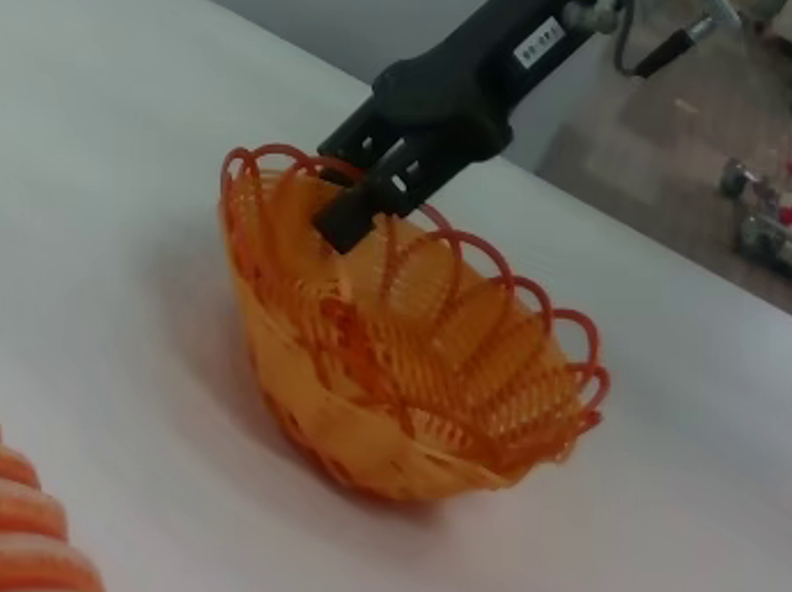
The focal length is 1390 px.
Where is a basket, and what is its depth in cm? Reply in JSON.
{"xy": [400, 329], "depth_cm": 50.4}
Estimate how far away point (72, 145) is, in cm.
57.9
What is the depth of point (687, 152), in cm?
423.0
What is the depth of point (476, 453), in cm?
41.1
